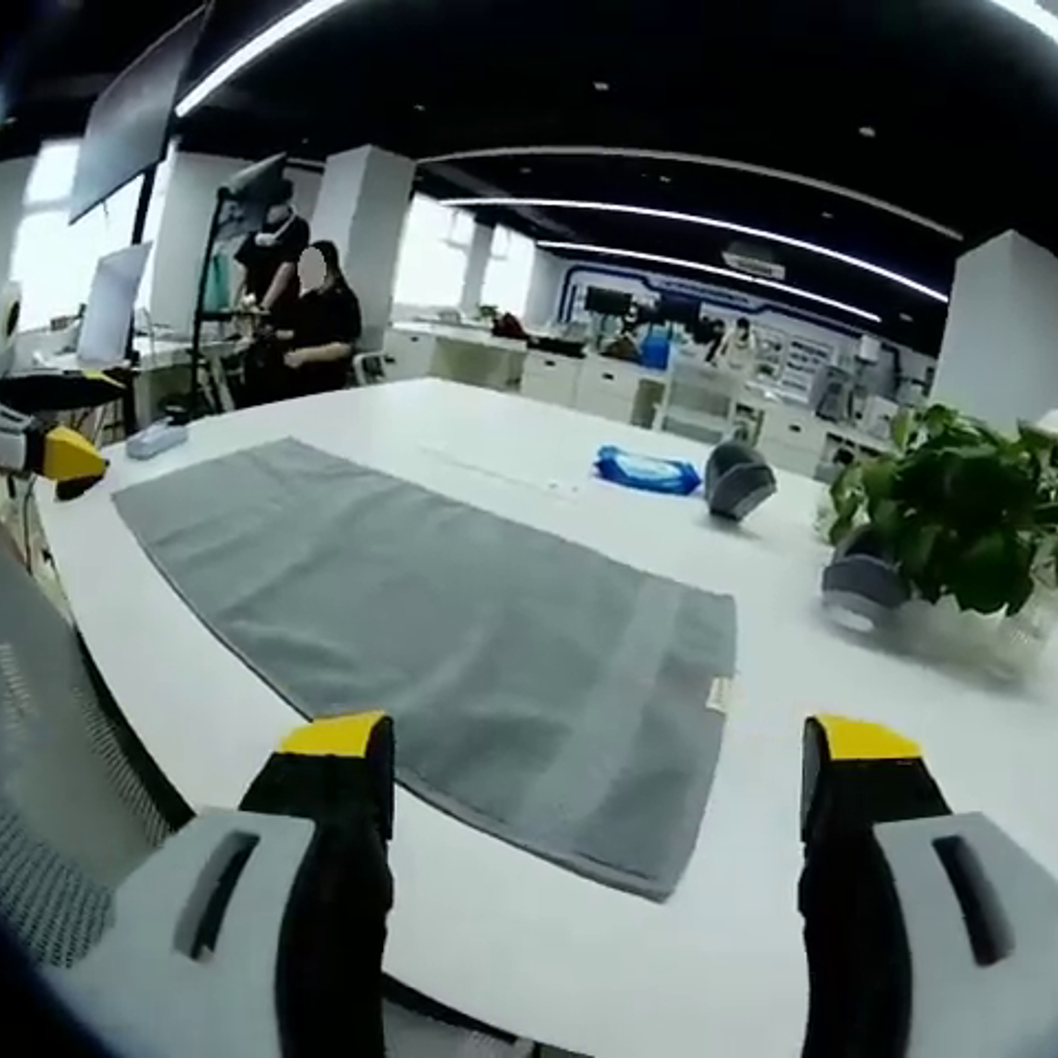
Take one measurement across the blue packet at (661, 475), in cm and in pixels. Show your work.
Actual size ~ 17.8 cm
Edge pixels: (597, 461), (700, 484)
Size in the image = sqrt((700 - 597)**2 + (484 - 461)**2) = 106 px
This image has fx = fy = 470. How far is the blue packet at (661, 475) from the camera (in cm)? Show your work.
Distance = focal length * actual size / size in the image = 470 * 17.8 / 106 = 78.9 cm
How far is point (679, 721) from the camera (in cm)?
30.0
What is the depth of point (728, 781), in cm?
25.3
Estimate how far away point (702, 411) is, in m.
2.802
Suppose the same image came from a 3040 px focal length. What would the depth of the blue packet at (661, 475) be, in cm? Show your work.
Distance = focal length * actual size / size in the image = 3040 * 17.8 / 106 = 510.5 cm
